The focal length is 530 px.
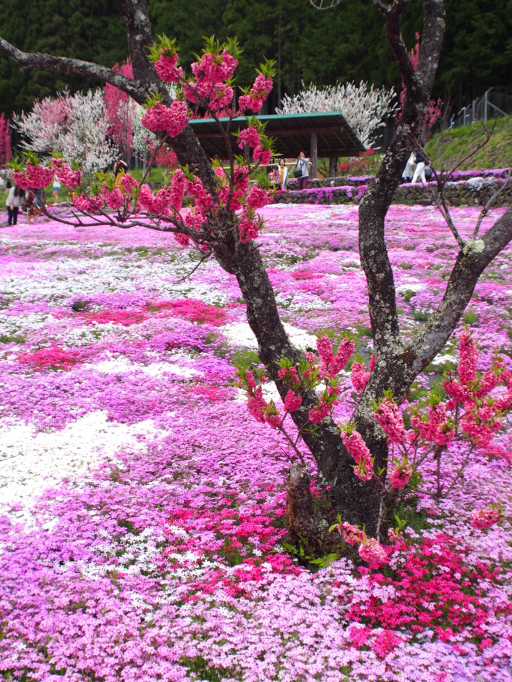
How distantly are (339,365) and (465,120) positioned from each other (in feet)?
138

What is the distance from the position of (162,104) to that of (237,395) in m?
4.87

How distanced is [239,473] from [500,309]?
24.0ft

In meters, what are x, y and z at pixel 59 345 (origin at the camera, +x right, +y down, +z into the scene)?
(-3.71, 0.08, 10.10)

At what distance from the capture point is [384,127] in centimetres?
5381

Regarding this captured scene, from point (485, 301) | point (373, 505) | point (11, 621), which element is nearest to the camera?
point (11, 621)

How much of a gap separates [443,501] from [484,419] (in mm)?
1713

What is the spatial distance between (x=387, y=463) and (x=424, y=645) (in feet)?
5.33

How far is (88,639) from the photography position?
399 centimetres

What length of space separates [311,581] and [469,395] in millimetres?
2106

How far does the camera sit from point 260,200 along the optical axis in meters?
4.60

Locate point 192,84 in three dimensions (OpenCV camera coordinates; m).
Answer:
(-0.54, -2.19, 4.55)

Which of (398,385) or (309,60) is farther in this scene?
(309,60)

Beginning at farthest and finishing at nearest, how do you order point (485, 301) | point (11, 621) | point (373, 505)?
point (485, 301), point (373, 505), point (11, 621)

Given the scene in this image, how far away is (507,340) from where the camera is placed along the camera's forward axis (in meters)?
9.42

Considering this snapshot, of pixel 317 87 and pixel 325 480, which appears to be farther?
pixel 317 87

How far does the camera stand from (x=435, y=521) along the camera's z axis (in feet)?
17.3

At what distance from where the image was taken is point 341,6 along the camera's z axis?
50.1 meters

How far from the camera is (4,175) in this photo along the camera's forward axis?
46.7 meters

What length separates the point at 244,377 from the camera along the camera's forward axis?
185 inches

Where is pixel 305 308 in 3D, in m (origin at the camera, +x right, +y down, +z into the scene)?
(1.13, -0.74, 12.16)

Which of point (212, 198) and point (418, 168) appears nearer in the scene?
point (212, 198)

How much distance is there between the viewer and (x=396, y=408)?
4.21 metres
